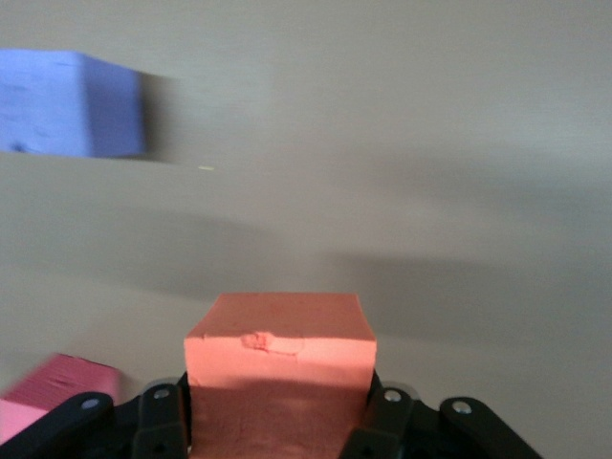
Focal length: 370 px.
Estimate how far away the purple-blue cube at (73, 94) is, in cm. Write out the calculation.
Physical span ≈ 5.8 cm
Opposite edges: (73, 52), (73, 156)
Span in pixels = 156 - 52 = 104 px
Depth = focal length × physical span / span in pixels = 370 × 5.8 / 104 = 20.6 cm
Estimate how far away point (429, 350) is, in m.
0.294
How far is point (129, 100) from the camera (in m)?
0.258
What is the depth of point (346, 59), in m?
0.245
